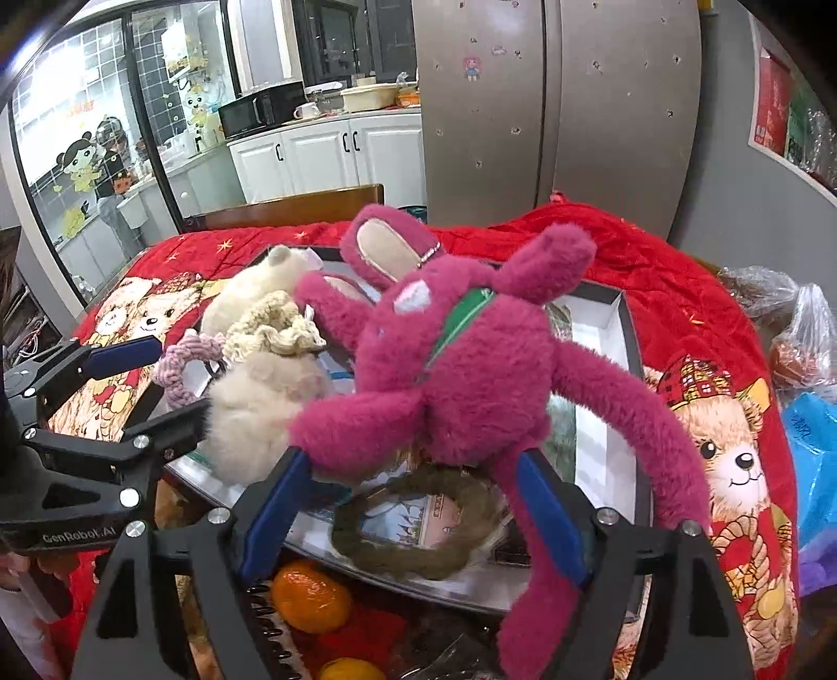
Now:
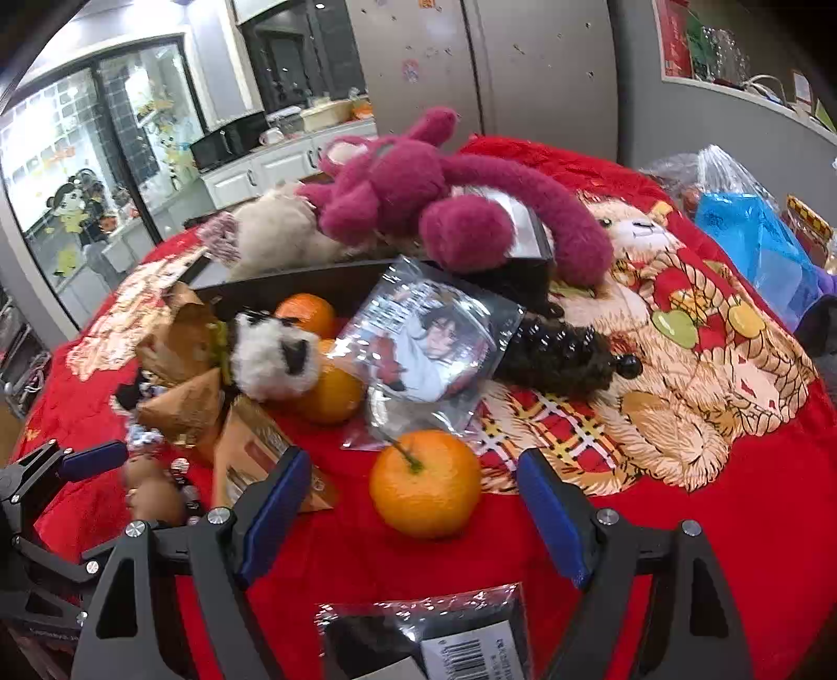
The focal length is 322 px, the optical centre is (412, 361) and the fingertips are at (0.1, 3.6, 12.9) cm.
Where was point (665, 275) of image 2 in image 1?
[734, 546]
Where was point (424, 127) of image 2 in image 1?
[535, 269]
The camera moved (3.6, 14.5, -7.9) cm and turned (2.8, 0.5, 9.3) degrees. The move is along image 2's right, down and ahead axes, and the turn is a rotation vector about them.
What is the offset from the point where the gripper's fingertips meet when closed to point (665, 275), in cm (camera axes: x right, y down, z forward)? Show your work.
Same point in image 1: (734, 546)
Lens distortion: too large to triangulate
Depth ~ 16.8 cm
Right of the camera ~ 17.8 cm
Down from the camera ~ -6.0 cm
Offset = (right, down, depth) - fingertips = (17.8, -6.0, 16.8) - (0.1, 3.6, 12.9) = (17.7, -9.6, 3.9) cm
Would closing now pinch that exact spot? no
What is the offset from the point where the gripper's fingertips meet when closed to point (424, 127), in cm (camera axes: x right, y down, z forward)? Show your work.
Same point in image 1: (535, 269)
Lens distortion: too large to triangulate
Depth ~ 20.3 cm
Right of the camera ~ 1.0 cm
Down from the camera ~ -18.3 cm
Offset = (right, down, depth) - fingertips = (1.0, -18.3, 20.3) - (0.1, 3.6, 12.9) = (0.9, -21.9, 7.4) cm
Would closing now pinch that exact spot? no
